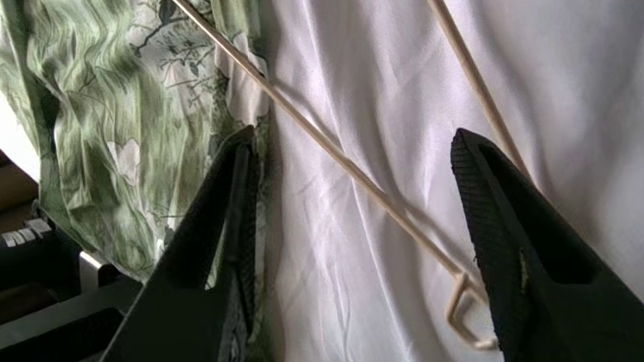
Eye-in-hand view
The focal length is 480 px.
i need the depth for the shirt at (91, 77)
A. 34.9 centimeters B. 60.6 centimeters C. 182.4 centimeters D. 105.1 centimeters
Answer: A. 34.9 centimeters
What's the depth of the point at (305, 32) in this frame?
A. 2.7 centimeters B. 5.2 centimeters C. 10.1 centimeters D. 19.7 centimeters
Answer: D. 19.7 centimeters
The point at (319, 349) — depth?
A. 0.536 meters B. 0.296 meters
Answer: B. 0.296 meters
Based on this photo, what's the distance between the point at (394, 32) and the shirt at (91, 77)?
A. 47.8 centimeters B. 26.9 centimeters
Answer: B. 26.9 centimeters
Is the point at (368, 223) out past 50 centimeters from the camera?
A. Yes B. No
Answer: B. No
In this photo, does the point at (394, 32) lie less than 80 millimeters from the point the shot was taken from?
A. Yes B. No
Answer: B. No
